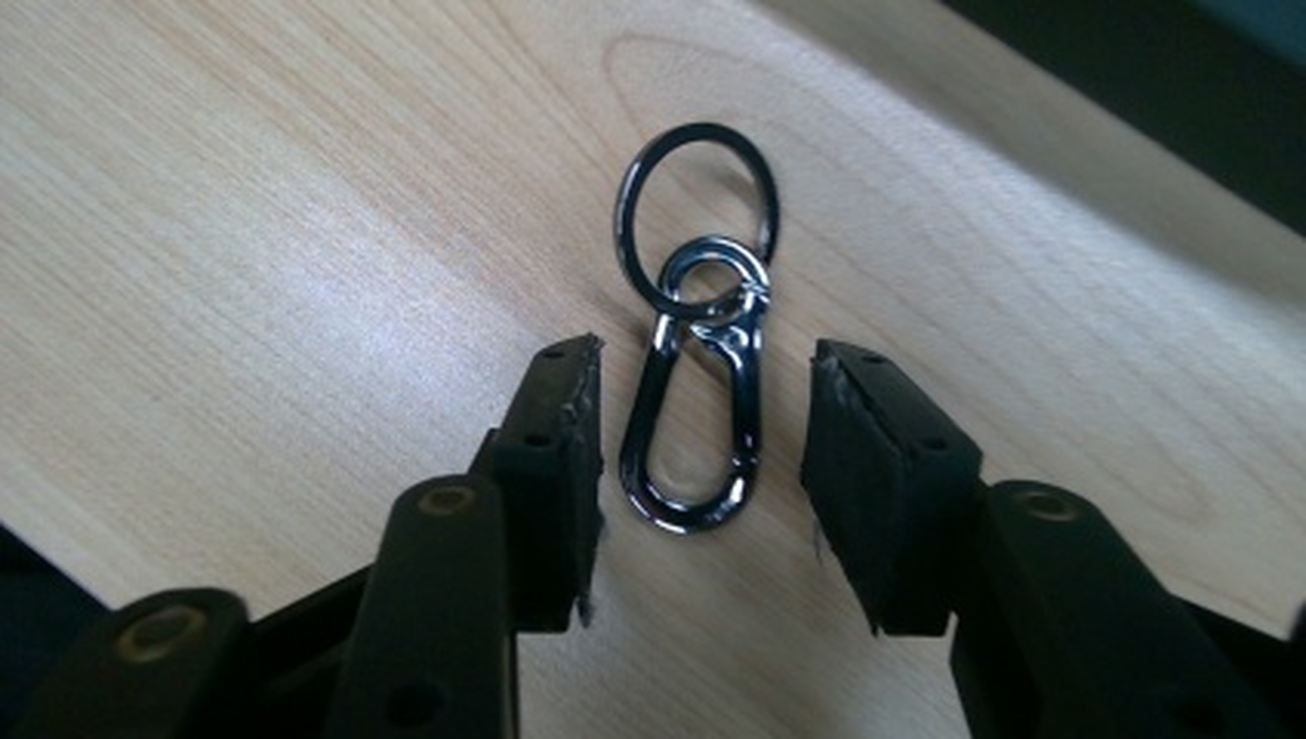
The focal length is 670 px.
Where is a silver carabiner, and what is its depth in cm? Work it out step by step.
Pixel: (728, 334)
Opposite edges: (672, 531), (737, 245)
Span in the image = sqrt((737 - 672)**2 + (531 - 245)**2) = 293 px
Physical span ~ 5.0 cm
Distance from the camera = focal length * physical span / span in the image = 670 * 5.0 / 293 = 11.4 cm
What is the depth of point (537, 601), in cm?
7.8
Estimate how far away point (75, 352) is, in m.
0.12
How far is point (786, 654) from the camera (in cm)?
11.6
